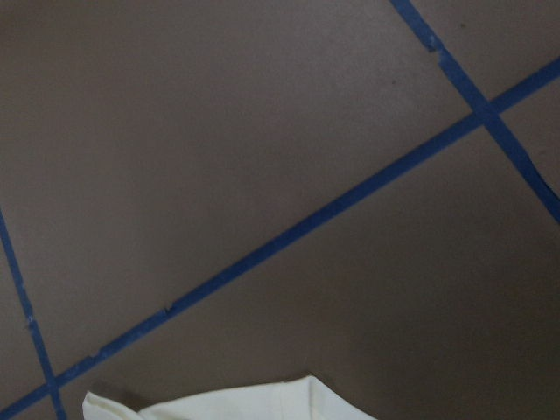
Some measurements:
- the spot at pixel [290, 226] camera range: 11 in
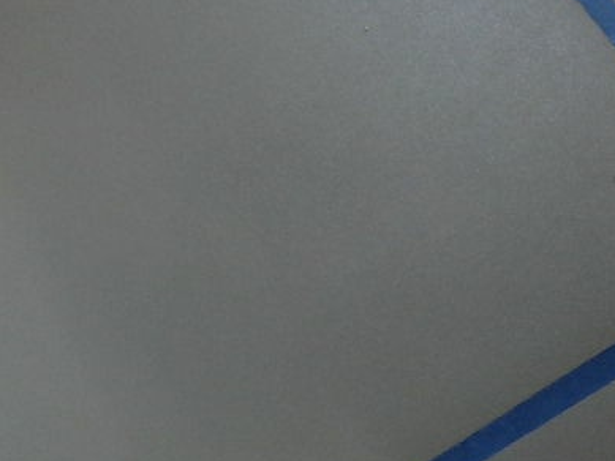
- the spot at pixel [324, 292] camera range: 11 in
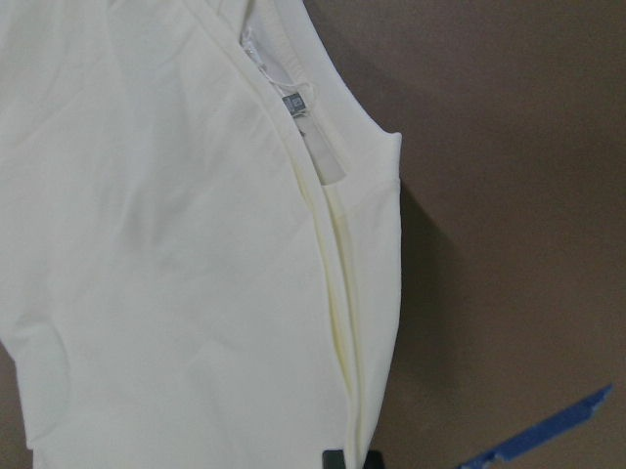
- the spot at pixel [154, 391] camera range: 12 in
